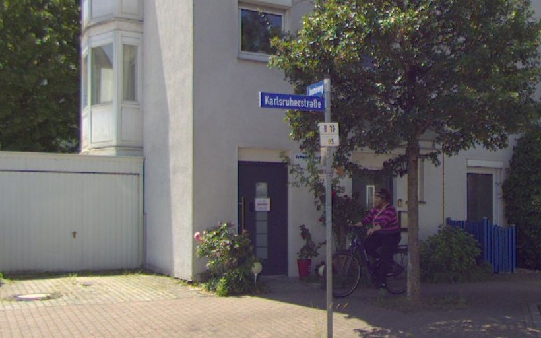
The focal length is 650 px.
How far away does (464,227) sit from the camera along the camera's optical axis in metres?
13.2

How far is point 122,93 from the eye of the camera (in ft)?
57.1

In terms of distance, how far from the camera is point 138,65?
602 inches

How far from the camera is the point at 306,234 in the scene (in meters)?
12.2

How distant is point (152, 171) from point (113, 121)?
1.78m

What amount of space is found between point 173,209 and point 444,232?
208 inches

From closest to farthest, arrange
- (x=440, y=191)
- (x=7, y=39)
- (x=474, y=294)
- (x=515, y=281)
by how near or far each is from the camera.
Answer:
(x=474, y=294), (x=515, y=281), (x=440, y=191), (x=7, y=39)

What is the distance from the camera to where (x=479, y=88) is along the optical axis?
7.93m

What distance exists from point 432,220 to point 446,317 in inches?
235

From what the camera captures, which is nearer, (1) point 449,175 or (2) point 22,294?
(2) point 22,294

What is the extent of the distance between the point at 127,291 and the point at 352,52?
5.16 metres

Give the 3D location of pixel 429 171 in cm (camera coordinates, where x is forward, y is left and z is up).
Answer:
(1380, -346, -6)

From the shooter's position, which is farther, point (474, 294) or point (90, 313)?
point (474, 294)

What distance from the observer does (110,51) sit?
49.6ft

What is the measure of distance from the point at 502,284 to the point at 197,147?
5.85 meters

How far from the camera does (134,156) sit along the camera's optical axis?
49.1 feet

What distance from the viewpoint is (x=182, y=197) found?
11926 mm

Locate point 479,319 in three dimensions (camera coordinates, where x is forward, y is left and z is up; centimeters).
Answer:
(791, -265, -183)

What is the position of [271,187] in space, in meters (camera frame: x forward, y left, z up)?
(12.47, -0.04, -0.35)

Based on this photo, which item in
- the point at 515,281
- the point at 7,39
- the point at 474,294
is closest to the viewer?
the point at 474,294

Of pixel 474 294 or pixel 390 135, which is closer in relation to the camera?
pixel 390 135

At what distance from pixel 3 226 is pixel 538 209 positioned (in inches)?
437

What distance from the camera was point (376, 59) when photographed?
321 inches
